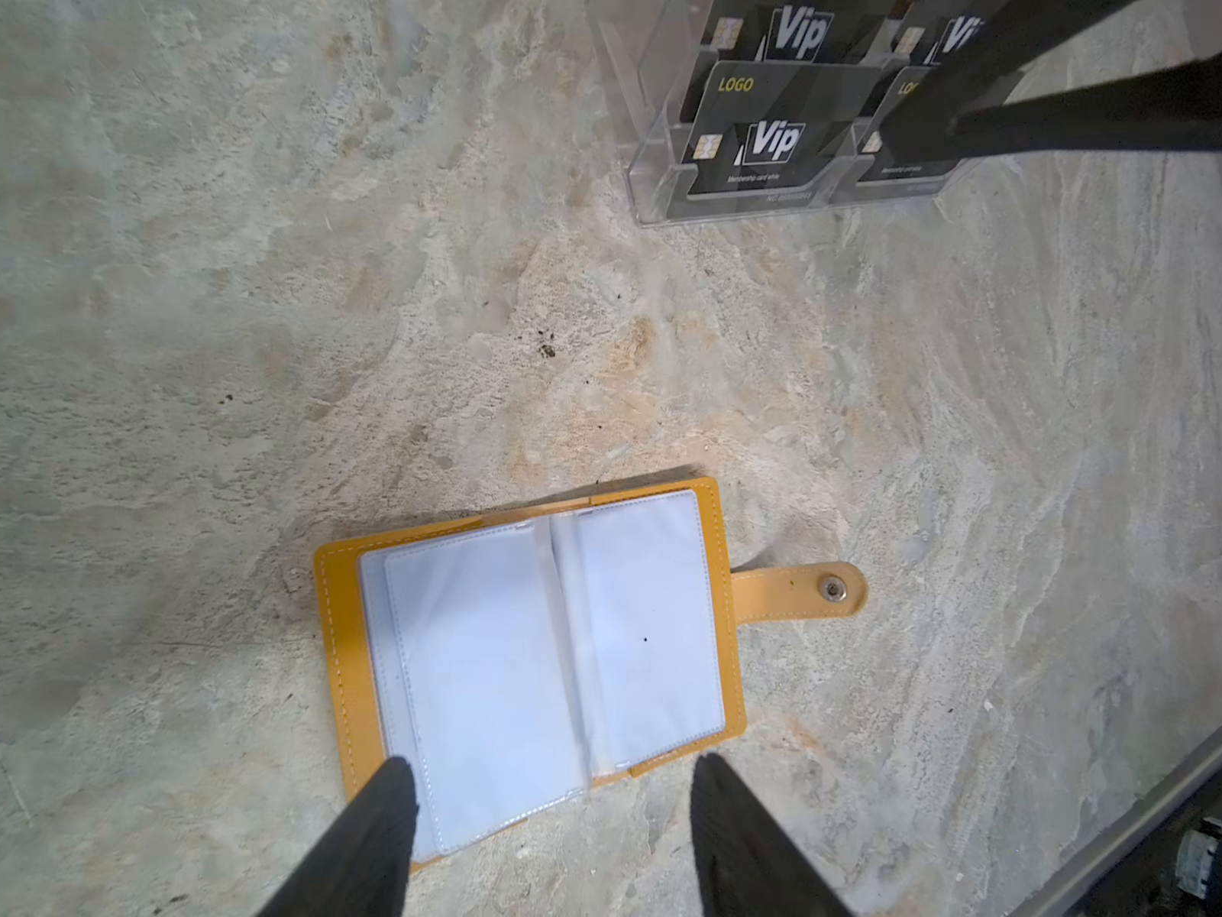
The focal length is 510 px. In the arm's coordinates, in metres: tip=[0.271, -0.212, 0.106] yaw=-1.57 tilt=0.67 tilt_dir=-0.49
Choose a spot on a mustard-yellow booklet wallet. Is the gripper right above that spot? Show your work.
Mustard-yellow booklet wallet: at (534, 657)
Where the gripper would land: (471, 669)
Gap right in the picture ~ 0.023 m
Gap up in the picture ~ 0.001 m
Picture right, in the arm's axes = (cos(yaw), sin(yaw)) = (cos(-1.57), sin(-1.57)) = (0.001, -1.000)
Picture up, in the arm's axes = (-sin(yaw), cos(yaw)) = (1.000, 0.001)
Move = gap right * picture right + gap up * picture up = 0.023 * (0.001, -1.000) + 0.001 * (1.000, 0.001) = (0.001, -0.023) m
New position = tip + move = (0.271, -0.212) + (0.001, -0.023) = (0.272, -0.235) m
Length of the move = sqrt(0.001**2 + (-0.023)**2) = 0.023 m
Lined up (within 0.02 m)? 0.023 >= 0.02, so no
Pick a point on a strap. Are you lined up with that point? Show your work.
Strap: at (814, 590)
Where the gripper would land: (471, 669)
Gap right in the picture ~ 0.139 m
Gap up in the picture ~ 0.020 m
Picture right, in the arm's axes = (cos(yaw), sin(yaw)) = (cos(-1.57), sin(-1.57)) = (0.001, -1.000)
Picture up, in the arm's axes = (-sin(yaw), cos(yaw)) = (1.000, 0.001)
Move = gap right * picture right + gap up * picture up = 0.139 * (0.001, -1.000) + 0.020 * (1.000, 0.001) = (0.020, -0.139) m
New position = tip + move = (0.271, -0.212) + (0.020, -0.139) = (0.291, -0.351) m
Length of the move = sqrt(0.020**2 + (-0.139)**2) = 0.140 m
Lined up (within 0.02 m)? 0.140 >= 0.02, so no
